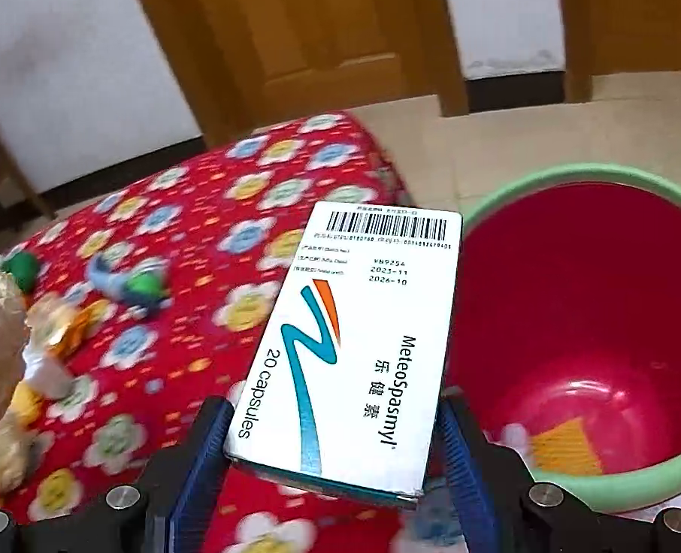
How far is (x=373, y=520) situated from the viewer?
0.16 meters

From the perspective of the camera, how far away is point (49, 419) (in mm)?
248

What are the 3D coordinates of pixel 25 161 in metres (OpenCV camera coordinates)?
(-1.513, -0.563, 1.814)

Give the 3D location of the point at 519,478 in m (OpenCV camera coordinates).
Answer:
(0.035, 0.040, 0.081)

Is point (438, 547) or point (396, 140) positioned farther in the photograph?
point (396, 140)

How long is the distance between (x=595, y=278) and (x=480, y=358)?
123 millimetres

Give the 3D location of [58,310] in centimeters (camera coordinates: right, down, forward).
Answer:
(-20.7, 2.4, 29.7)

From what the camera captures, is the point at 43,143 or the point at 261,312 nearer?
the point at 261,312

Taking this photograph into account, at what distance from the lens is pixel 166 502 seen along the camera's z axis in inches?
2.91

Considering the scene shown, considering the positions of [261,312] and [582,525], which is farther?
[261,312]

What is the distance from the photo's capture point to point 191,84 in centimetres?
152.7

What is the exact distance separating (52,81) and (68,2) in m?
0.36

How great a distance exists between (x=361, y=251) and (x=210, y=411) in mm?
61

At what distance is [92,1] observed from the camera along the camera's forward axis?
1.28m

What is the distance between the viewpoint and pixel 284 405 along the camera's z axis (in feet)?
0.35

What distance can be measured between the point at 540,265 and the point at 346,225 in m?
0.27

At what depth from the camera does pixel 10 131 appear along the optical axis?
1688mm

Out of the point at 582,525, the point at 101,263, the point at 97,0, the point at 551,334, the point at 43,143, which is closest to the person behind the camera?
the point at 582,525

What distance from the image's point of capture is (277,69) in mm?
1665

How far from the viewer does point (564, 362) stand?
1.395 feet

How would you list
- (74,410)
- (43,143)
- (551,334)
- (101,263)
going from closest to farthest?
1. (74,410)
2. (101,263)
3. (551,334)
4. (43,143)

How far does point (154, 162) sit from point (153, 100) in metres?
0.30
